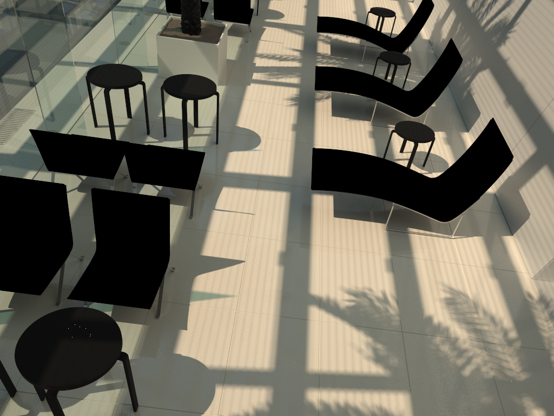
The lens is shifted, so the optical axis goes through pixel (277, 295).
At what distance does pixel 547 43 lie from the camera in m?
6.36

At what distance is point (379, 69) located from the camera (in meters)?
9.23

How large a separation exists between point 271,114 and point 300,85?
1.29 m

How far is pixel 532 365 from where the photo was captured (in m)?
4.54

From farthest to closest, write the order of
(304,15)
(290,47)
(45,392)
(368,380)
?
(304,15)
(290,47)
(368,380)
(45,392)

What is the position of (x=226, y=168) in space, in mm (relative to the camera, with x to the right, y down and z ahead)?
(-664, -1685, 6259)

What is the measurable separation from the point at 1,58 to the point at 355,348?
4553 millimetres

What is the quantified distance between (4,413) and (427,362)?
3608mm

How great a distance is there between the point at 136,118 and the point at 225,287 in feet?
11.9

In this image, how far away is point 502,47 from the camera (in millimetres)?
7463

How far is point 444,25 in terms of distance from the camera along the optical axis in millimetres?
10057

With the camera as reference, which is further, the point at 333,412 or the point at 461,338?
the point at 461,338

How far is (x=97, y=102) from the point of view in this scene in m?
7.08

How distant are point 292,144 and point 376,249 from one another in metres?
2.39

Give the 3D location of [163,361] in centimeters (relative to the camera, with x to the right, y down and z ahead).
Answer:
(-99, 57, 411)

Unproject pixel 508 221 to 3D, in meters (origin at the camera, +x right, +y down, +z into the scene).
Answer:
(3.00, -0.96, 6.10)

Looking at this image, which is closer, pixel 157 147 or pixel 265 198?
pixel 157 147

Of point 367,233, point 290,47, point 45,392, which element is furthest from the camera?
point 290,47

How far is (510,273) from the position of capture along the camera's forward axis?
5443 millimetres

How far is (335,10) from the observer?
37.7 feet

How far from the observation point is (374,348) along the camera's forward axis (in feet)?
14.7

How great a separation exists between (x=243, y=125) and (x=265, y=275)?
10.5ft

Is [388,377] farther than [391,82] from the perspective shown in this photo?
No
